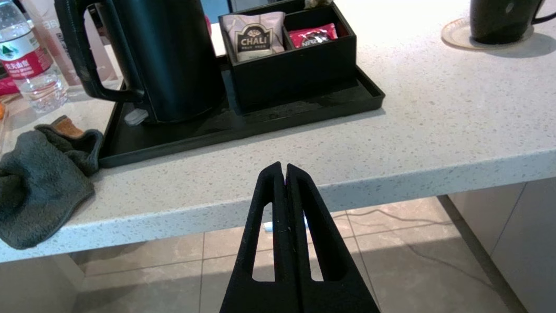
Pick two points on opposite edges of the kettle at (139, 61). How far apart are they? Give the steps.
Physical size ≈ 17.7 cm
Opposite edges: (72, 61), (216, 61)
Size in the image = 216 - 72 = 144 px
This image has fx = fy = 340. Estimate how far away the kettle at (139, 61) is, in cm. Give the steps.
Distance = focal length * physical size / size in the image = 340 * 17.7 / 144 = 41.8 cm
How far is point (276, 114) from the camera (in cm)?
44.1
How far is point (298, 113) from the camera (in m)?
0.41
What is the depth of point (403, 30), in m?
0.54
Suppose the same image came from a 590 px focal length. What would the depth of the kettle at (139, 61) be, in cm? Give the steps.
Distance = focal length * physical size / size in the image = 590 * 17.7 / 144 = 72.5 cm
